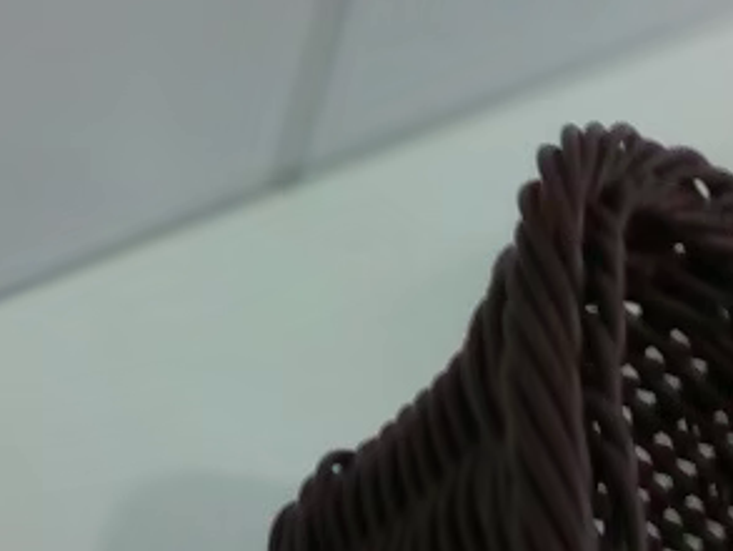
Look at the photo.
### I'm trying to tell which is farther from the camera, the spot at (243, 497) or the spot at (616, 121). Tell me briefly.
My answer is the spot at (616, 121).

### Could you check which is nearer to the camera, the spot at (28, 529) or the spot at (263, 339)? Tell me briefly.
The spot at (28, 529), I think.

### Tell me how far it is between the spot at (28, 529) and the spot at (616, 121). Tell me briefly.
It's about 11.7 inches.

